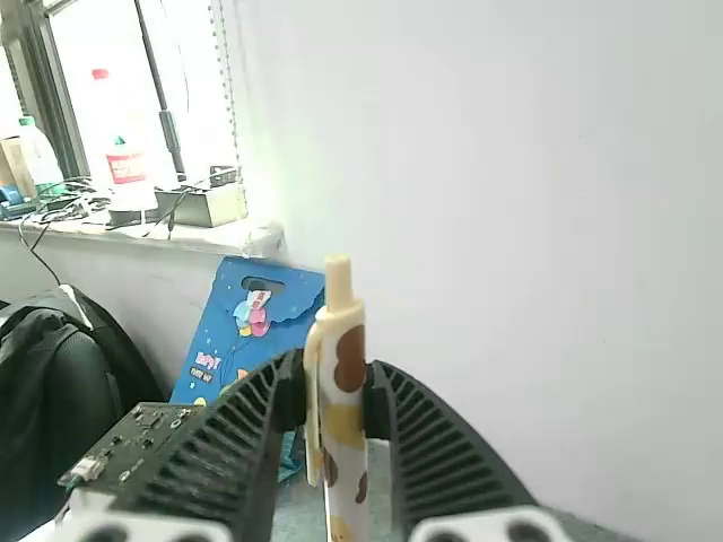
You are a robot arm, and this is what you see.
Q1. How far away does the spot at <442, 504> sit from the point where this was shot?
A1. roughly 81 millimetres

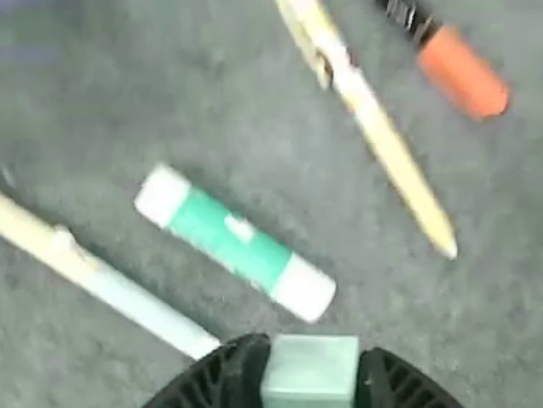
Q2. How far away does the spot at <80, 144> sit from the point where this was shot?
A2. roughly 269 millimetres

